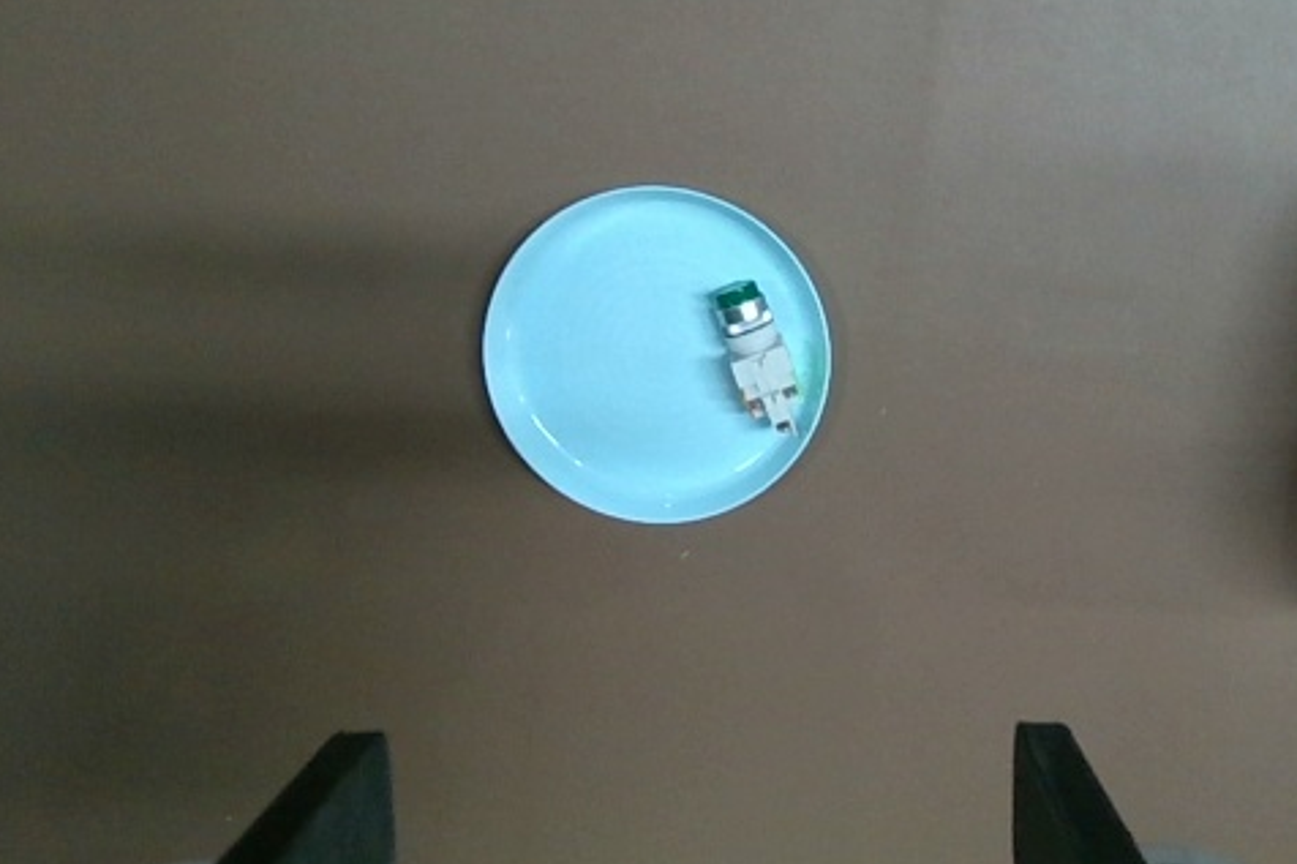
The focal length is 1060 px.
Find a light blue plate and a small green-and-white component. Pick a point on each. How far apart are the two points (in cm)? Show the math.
Light blue plate: pixel (587, 369), depth ≈ 57.6 cm
Small green-and-white component: pixel (761, 358), depth ≈ 54.5 cm
Gap in the image plane ≈ 9.5 cm
Depth gap = 57.6 − 54.5 = 3.1 cm
Total distance = √(gap in the image plane² + depth gap²) = √(9.5² + 3.1²) = 10.0 cm
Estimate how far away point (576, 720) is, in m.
0.63
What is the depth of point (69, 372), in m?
0.58
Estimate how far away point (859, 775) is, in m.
0.64
